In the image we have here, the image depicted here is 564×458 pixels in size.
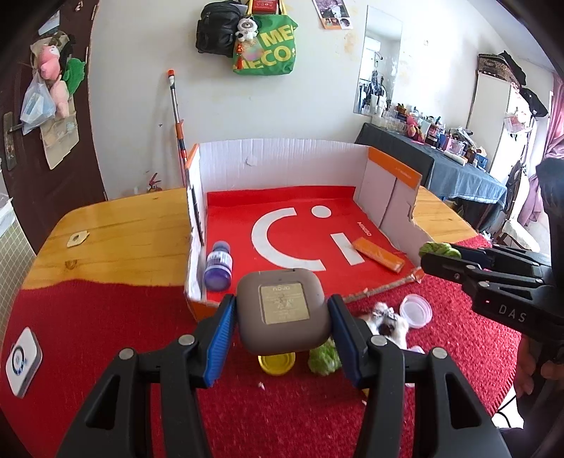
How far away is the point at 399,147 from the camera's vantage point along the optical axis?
94.6cm

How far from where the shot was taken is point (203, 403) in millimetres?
132

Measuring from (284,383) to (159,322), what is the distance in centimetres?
13.4

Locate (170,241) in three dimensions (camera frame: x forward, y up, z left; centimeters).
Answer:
(28.1, 0.3, 16.0)

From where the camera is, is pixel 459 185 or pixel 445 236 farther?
pixel 459 185

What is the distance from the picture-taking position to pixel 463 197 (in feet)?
3.32

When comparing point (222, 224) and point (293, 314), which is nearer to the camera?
point (293, 314)

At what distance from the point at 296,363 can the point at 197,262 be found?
139mm

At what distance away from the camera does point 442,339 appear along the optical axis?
0.601ft

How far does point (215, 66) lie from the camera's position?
0.84 metres

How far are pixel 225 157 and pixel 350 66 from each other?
1.37 meters

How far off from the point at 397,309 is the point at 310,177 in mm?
248

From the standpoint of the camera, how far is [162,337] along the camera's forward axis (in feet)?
0.56

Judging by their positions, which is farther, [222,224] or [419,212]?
[419,212]

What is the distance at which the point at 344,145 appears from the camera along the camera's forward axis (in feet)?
1.07

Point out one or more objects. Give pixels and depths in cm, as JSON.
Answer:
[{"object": "grey-brown square case", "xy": [284, 315], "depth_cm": 10.5}, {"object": "purple bottle", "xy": [219, 266], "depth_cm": 20.7}, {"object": "orange bar", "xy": [379, 254], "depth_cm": 26.4}, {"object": "white plush toy", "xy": [386, 322], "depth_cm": 19.1}, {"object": "orange cardboard box", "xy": [282, 155], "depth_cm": 32.0}]

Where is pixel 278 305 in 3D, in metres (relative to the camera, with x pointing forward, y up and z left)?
(0.108, -0.032, 0.002)

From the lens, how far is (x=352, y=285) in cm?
23.8
